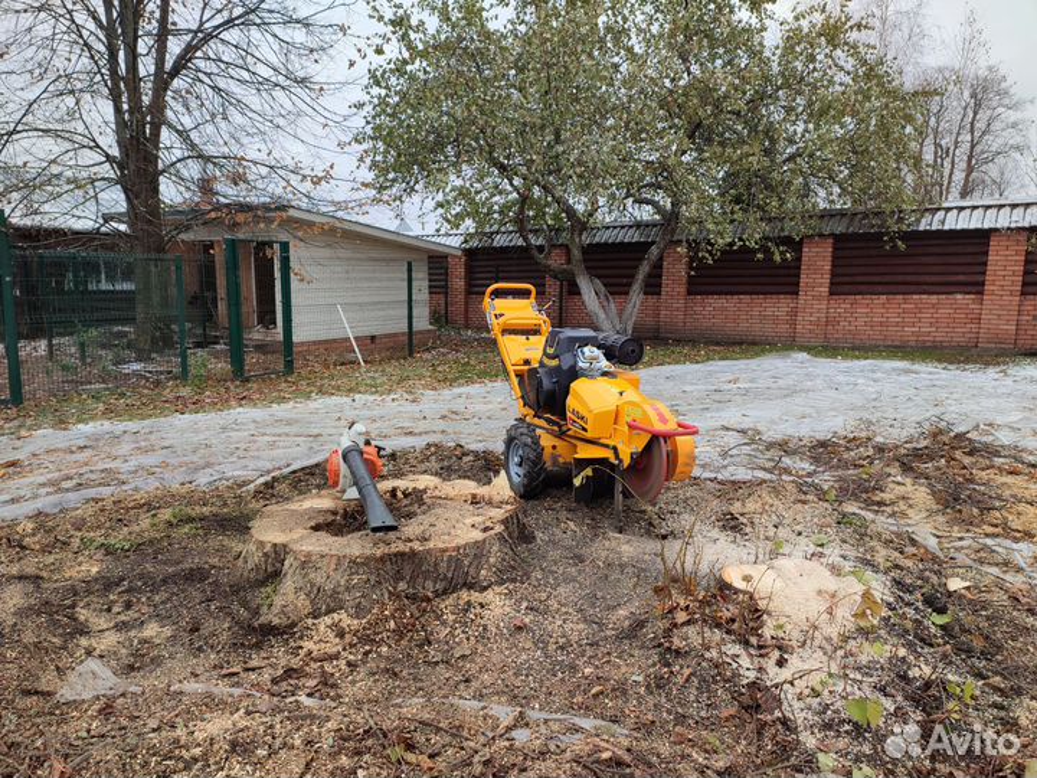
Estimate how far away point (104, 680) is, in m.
2.717
